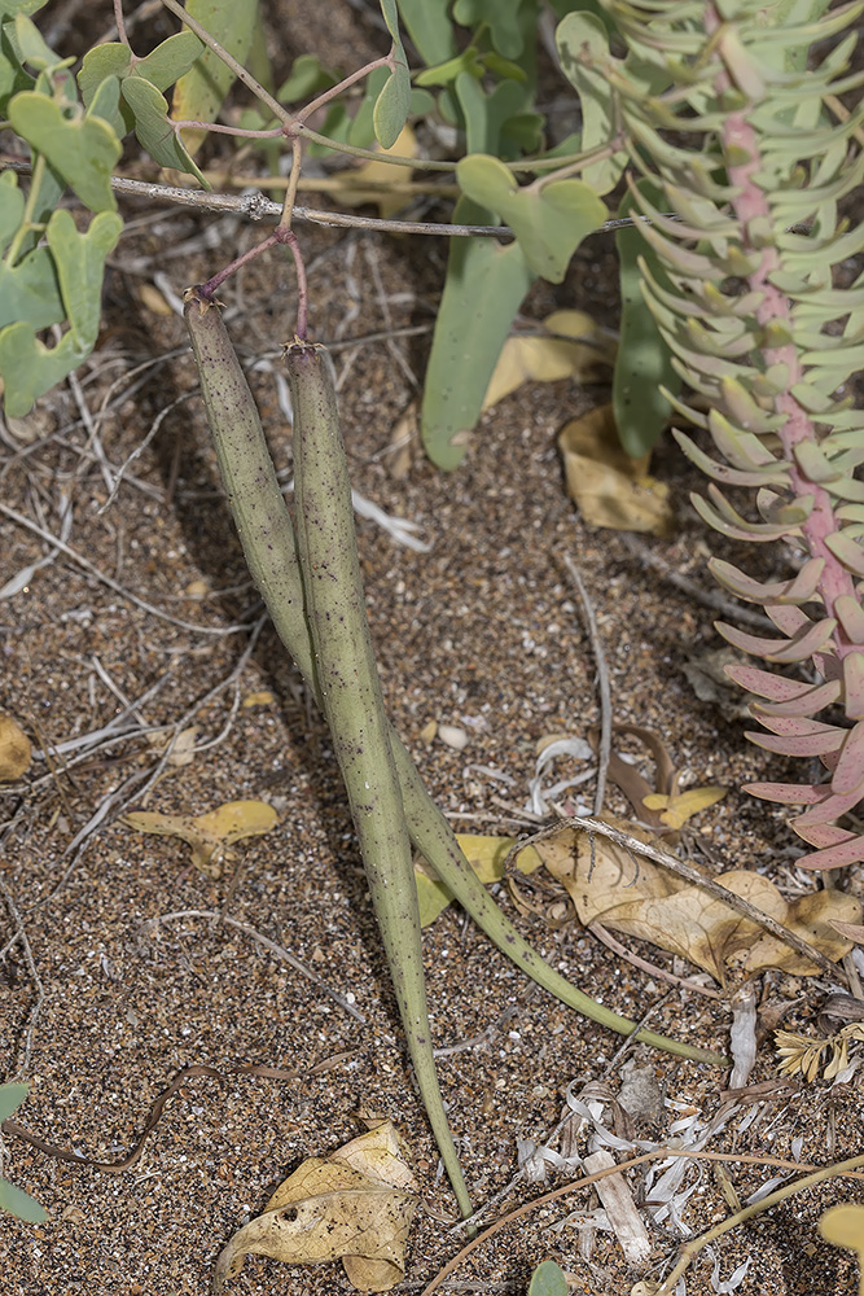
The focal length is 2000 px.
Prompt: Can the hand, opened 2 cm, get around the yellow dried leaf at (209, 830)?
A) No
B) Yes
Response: B

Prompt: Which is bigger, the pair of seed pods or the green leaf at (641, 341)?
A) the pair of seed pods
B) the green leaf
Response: A

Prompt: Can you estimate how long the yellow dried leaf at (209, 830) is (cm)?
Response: 1.8 cm.

